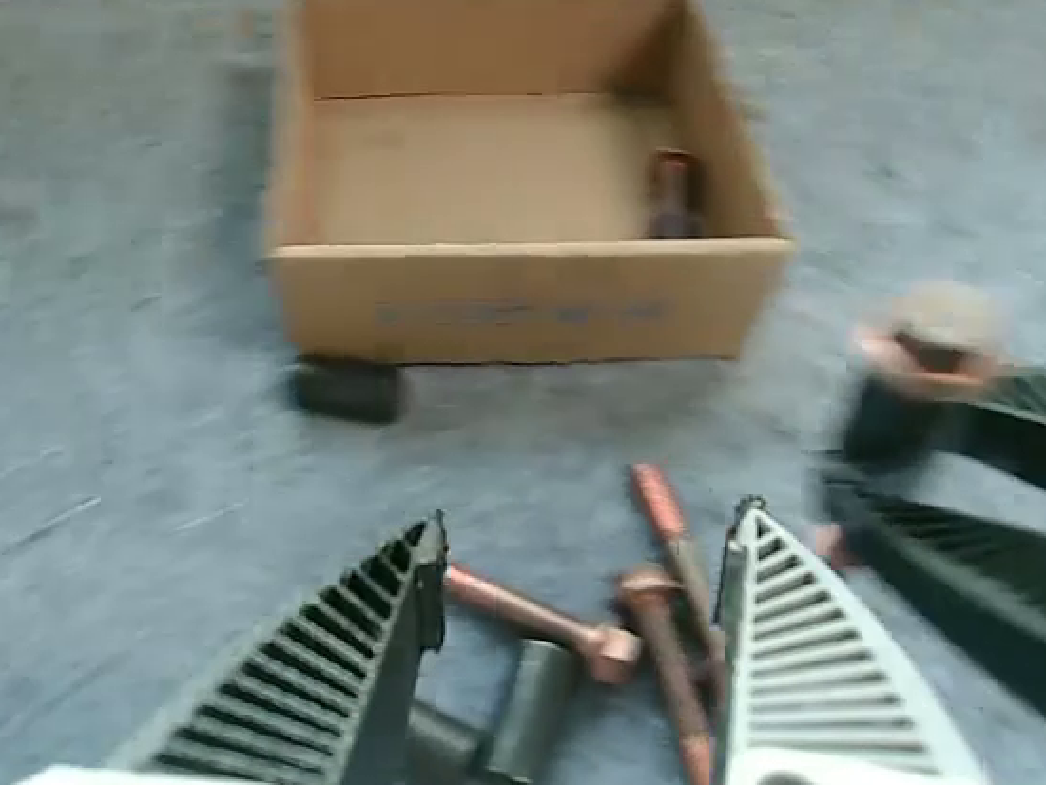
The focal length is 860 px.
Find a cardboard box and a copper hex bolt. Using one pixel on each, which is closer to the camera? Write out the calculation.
Cardboard box: at (472, 126), depth ≈ 35.0 cm
Copper hex bolt: at (607, 649), depth ≈ 21.5 cm
Depths: 21.5 < 35.0
Closer to the camera: copper hex bolt
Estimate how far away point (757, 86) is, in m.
0.363
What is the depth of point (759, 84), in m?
0.363
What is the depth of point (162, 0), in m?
0.408
